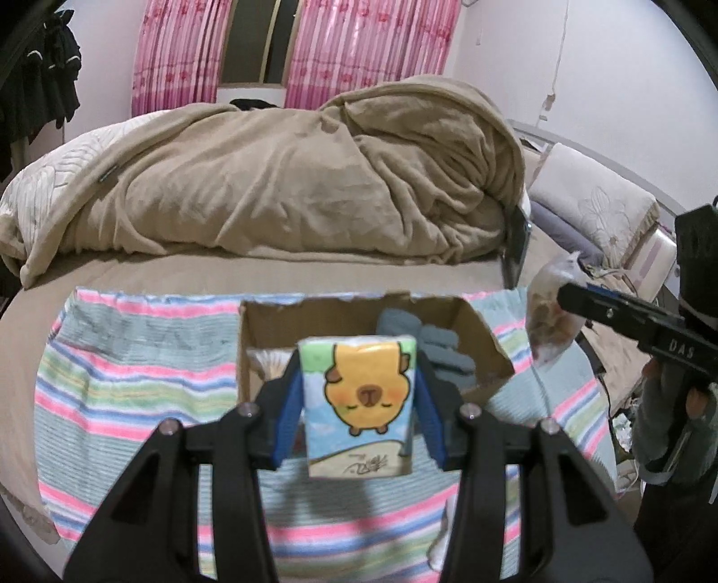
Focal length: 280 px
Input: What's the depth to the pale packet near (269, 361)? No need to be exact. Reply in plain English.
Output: Approximately 238 millimetres.
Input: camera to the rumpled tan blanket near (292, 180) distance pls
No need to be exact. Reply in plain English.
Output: The camera is 425 millimetres from the rumpled tan blanket near (292, 180).
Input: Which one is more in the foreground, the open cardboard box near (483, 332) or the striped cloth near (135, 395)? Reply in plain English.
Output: The striped cloth is closest.
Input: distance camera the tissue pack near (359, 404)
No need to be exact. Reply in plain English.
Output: I'd estimate 99 millimetres.
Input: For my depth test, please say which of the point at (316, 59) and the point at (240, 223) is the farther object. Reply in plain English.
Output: Farther: the point at (316, 59)
